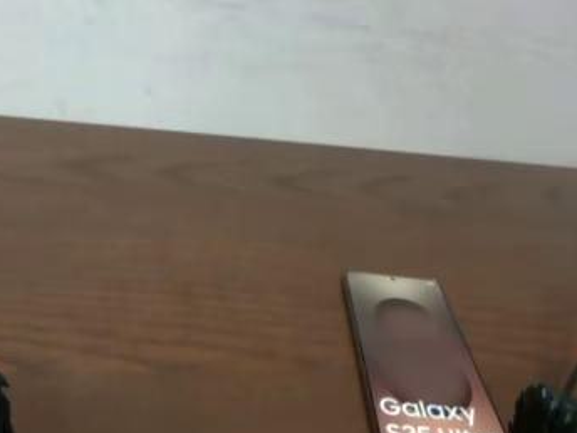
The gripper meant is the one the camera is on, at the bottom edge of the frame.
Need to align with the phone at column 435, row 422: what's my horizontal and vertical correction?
Move 9.8 centimeters to the right and 16.3 centimeters down.
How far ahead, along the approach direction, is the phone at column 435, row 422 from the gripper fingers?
Around 15.3 centimeters to go.
